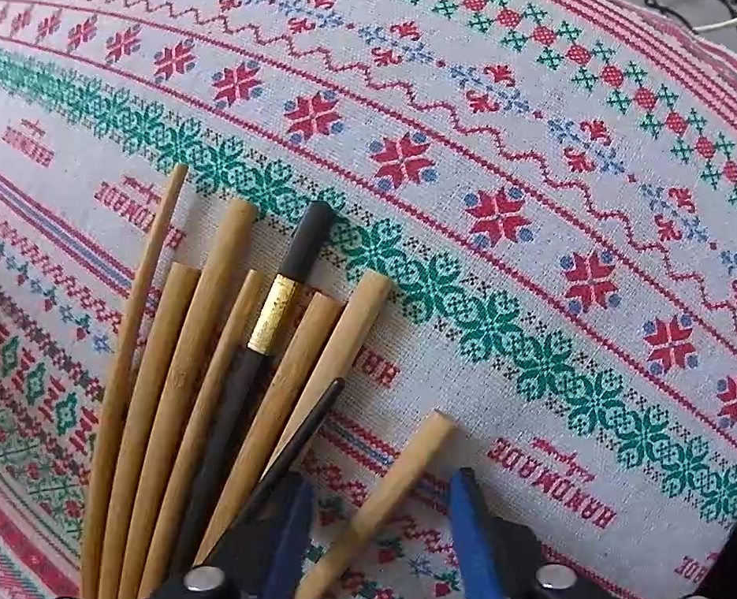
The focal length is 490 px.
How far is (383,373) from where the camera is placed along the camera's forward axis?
125 millimetres

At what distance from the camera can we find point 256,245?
0.439 ft

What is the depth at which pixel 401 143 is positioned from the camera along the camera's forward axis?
0.424 ft

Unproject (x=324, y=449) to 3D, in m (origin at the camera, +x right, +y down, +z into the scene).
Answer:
(-0.012, 0.040, 0.126)

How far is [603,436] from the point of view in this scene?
11.5cm

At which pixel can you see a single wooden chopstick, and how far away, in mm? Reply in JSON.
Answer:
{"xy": [390, 502], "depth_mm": 118}

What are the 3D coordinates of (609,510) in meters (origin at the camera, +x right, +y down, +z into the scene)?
(0.067, 0.056, 0.113)

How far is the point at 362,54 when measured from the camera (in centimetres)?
13.3

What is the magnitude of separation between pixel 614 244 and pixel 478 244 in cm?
3.7

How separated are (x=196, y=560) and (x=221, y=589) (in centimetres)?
6.8

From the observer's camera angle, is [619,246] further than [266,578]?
Yes

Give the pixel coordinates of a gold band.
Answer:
(275, 316)

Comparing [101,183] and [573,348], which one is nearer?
[573,348]

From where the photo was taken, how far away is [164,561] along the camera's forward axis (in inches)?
4.97

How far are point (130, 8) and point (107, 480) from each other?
17.4 centimetres

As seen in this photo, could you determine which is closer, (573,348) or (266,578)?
(266,578)

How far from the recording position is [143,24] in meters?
0.148

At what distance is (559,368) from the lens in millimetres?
118

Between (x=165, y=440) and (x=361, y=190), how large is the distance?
3.54 inches
